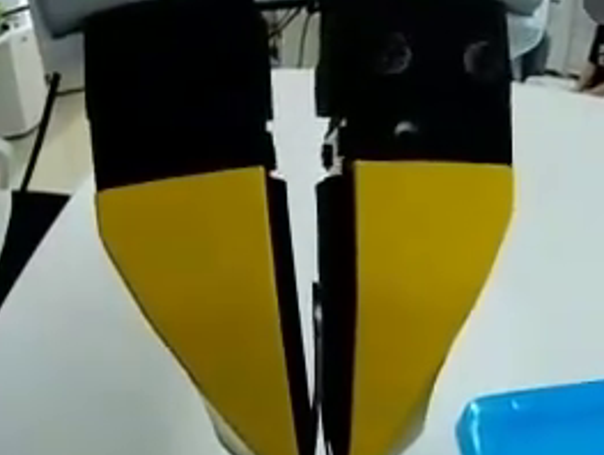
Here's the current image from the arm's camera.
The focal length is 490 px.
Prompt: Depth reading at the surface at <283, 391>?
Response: 6.1 cm from the camera.

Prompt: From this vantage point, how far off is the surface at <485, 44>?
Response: It's 5.5 cm away.

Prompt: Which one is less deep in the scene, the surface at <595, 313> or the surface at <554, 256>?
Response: The surface at <595, 313> is in front.

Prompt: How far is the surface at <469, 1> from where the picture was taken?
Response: The camera is 5.4 cm from the surface at <469, 1>.

